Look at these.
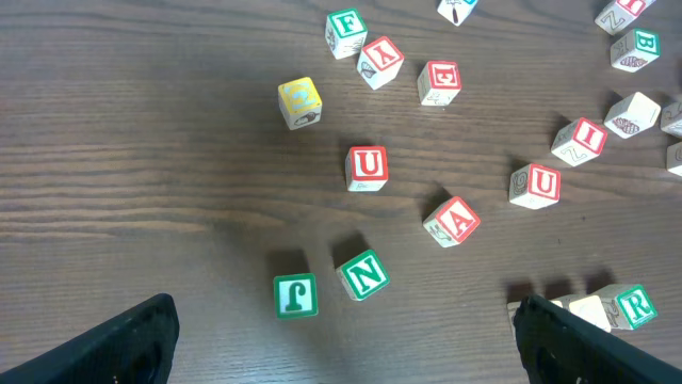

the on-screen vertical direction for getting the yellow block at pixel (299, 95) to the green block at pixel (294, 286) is down
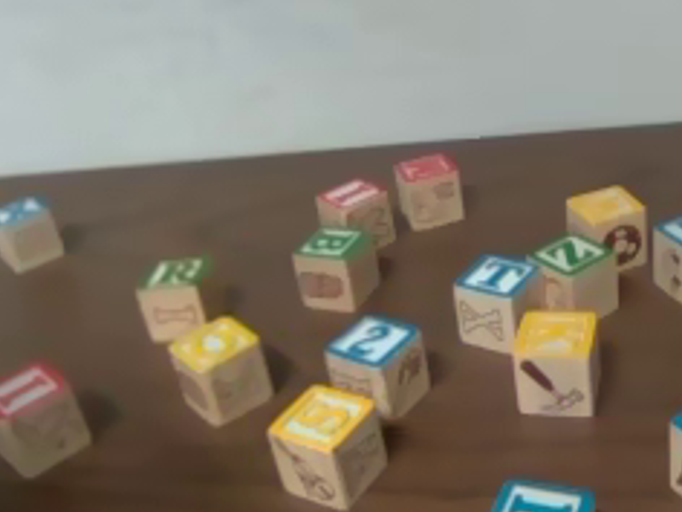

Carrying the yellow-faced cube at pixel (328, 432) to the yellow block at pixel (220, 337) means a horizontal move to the left in the frame.
